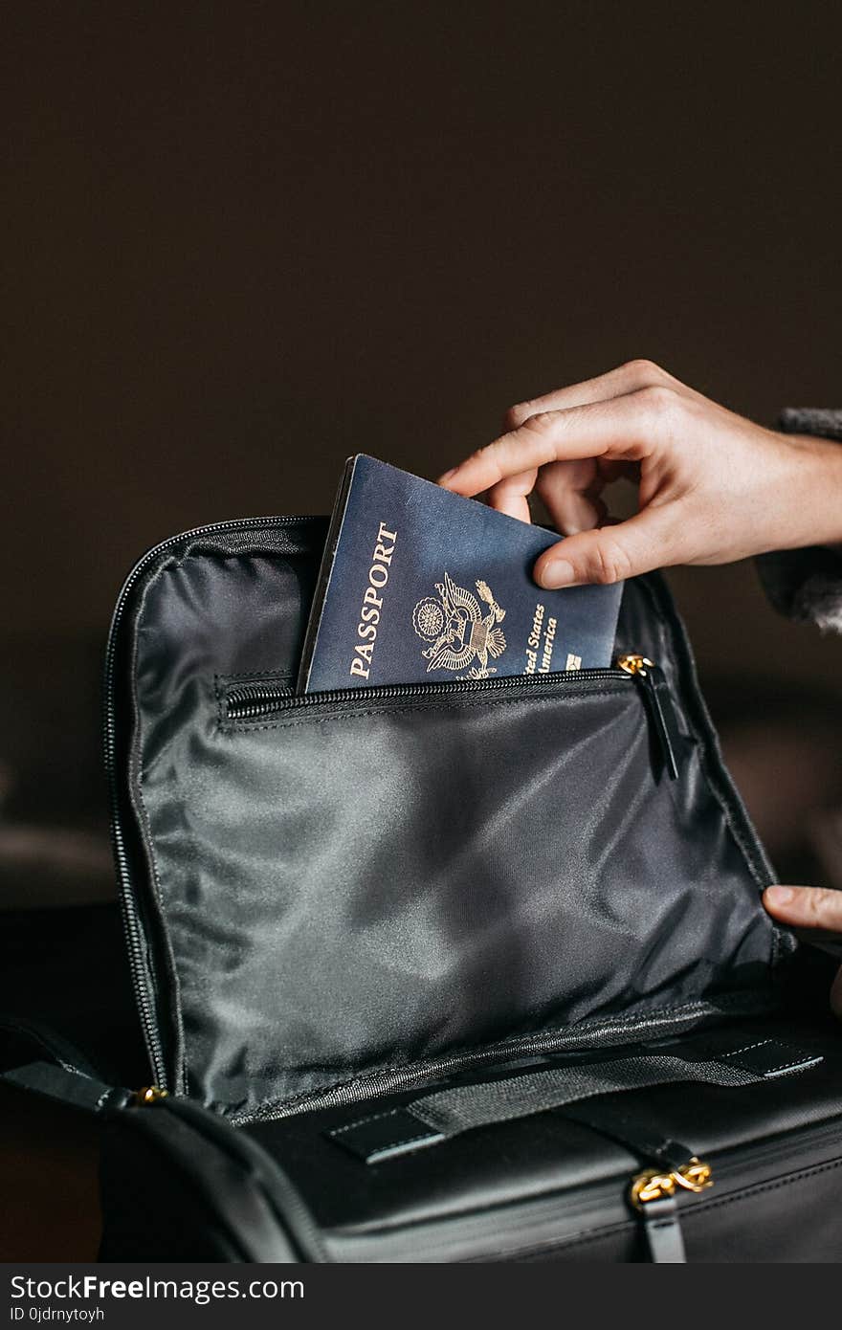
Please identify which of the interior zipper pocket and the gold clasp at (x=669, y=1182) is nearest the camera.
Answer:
The gold clasp.
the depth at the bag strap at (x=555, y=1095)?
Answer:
62.7 cm.
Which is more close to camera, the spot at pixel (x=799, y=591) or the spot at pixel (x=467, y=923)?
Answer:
The spot at pixel (x=467, y=923).
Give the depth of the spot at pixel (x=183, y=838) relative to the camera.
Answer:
64.4 cm.
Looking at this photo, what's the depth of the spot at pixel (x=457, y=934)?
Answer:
69.0 cm.
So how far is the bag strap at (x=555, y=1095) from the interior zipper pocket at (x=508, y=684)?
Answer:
18.1 cm.
